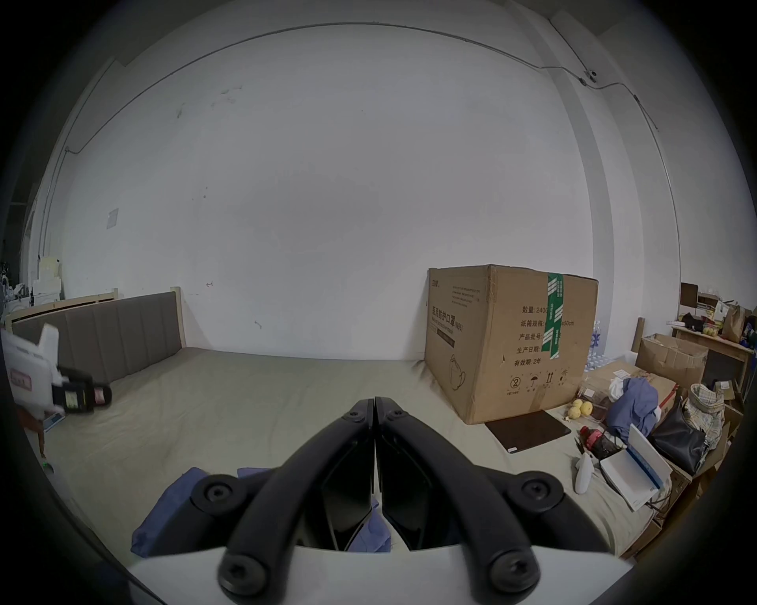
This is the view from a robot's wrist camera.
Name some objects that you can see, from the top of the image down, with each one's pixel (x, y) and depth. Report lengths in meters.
1. large cardboard box: [502, 342], 0.570 m
2. dark brown flat board: [521, 433], 0.518 m

